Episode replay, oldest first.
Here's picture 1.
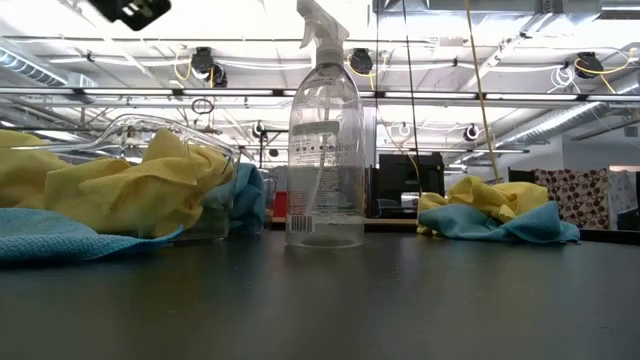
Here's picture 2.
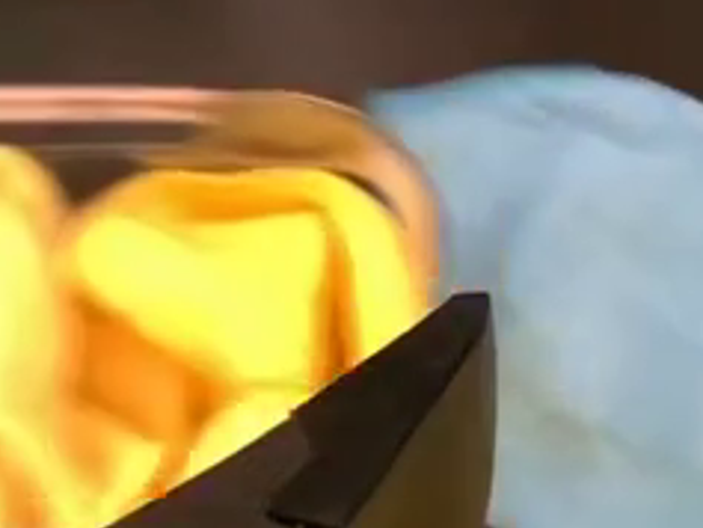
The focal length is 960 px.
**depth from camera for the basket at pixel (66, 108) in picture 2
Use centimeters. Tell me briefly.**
It's roughly 22.3 cm from the lens.

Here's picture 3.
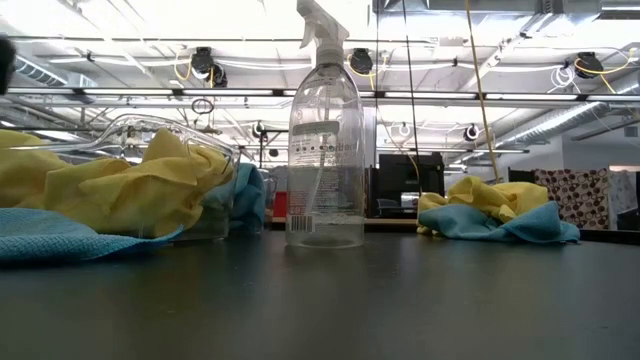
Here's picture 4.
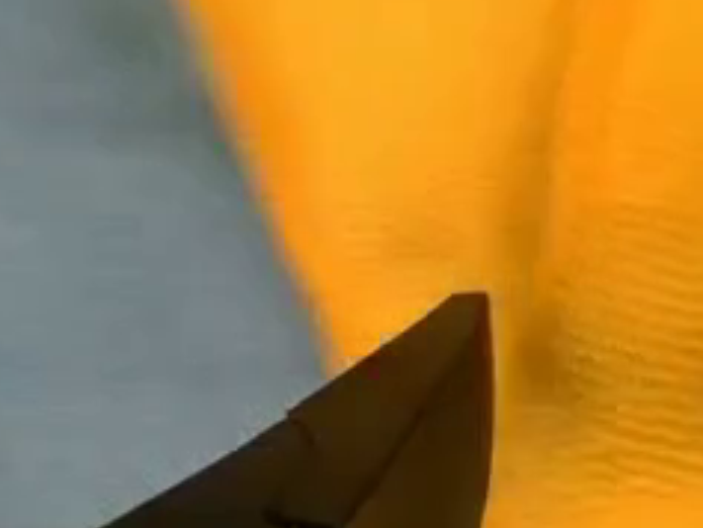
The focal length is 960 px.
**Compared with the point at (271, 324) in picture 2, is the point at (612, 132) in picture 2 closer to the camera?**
no

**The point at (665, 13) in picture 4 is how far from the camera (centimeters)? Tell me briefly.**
That's 10.4 cm.

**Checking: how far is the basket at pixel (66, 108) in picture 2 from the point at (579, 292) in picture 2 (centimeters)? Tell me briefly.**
Roughly 14.6 cm in a straight line.

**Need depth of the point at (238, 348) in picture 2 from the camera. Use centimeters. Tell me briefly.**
The depth is 22.3 cm.

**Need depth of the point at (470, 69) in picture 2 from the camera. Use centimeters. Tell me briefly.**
It's about 30.3 cm away.

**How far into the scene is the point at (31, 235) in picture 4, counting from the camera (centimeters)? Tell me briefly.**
Estimated at 13.7 cm.

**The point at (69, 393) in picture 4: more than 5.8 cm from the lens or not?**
yes

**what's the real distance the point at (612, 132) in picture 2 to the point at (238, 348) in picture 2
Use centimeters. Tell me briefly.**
My estimate is 13.4 cm.

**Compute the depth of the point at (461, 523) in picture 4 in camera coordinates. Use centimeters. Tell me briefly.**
Around 9.2 cm.

